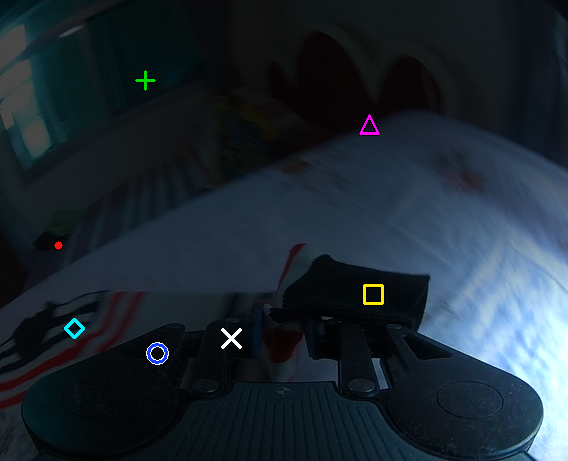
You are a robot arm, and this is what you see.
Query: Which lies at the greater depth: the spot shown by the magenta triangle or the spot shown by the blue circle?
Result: The spot shown by the magenta triangle is further away.
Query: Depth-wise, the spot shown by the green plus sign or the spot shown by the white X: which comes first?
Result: The nearer one is the spot shown by the white X.
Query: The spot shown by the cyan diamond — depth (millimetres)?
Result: Maybe 276 mm.
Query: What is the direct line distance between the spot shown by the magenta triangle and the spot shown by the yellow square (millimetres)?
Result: About 1101 mm, straight-line.
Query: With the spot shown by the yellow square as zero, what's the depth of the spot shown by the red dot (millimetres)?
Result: The gap is 1045 mm.
